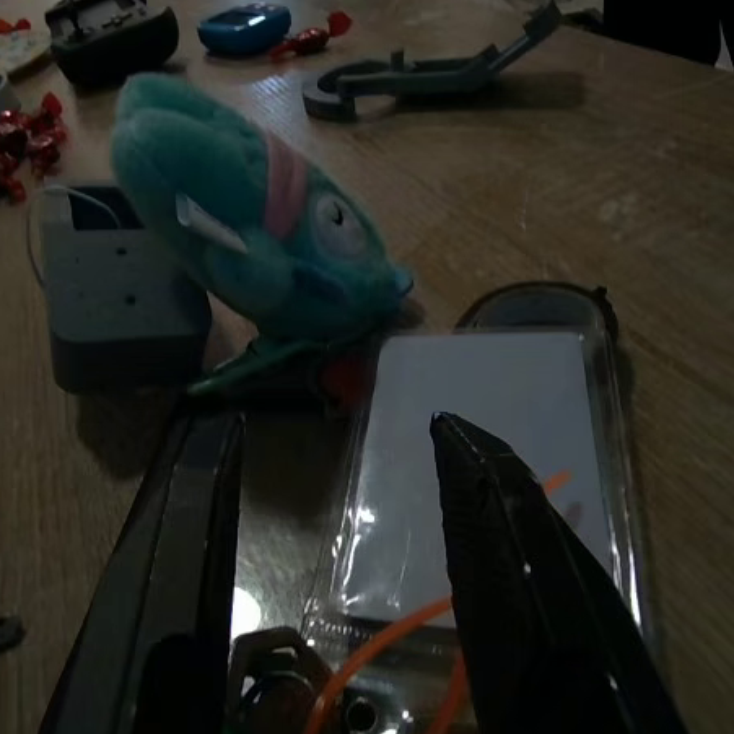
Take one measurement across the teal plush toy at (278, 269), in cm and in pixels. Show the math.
Actual size ≈ 8.4 cm
Edges: (217, 101), (312, 361)
Apparent size = √((312 - 217)² + (361 - 101)²) = 277 px
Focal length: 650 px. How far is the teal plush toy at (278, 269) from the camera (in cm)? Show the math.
Distance = focal length · actual size / apparent size = 650 · 8.4 / 277 = 19.7 cm
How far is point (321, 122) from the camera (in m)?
0.386
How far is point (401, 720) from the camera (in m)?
0.130
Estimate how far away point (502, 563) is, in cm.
7.6
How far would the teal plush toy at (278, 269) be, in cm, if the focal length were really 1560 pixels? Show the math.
Distance = focal length · actual size / apparent size = 1560 · 8.4 / 277 = 47.3 cm
